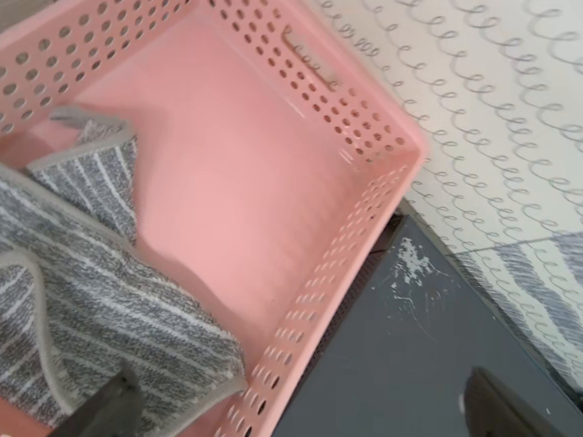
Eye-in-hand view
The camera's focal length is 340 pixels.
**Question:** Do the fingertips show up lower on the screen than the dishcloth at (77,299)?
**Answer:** yes

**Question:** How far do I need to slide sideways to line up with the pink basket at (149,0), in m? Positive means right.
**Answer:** -0.120

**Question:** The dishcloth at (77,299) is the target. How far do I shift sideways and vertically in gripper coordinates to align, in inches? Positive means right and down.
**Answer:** (-5.8, 2.6)

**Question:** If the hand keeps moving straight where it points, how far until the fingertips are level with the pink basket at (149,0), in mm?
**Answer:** 238

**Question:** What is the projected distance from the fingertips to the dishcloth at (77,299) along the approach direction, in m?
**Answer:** 0.105

